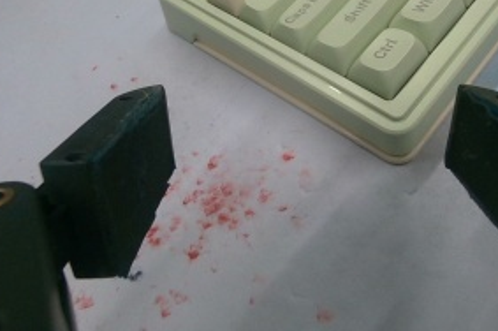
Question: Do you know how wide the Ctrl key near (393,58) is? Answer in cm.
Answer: I'd estimate 2.2 cm.

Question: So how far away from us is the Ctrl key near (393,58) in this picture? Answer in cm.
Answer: Approximately 12.2 cm.

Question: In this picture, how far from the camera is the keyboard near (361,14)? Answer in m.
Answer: Estimated at 0.134 m.

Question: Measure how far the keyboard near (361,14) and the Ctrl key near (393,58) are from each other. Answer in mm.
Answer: Just about 23 mm.

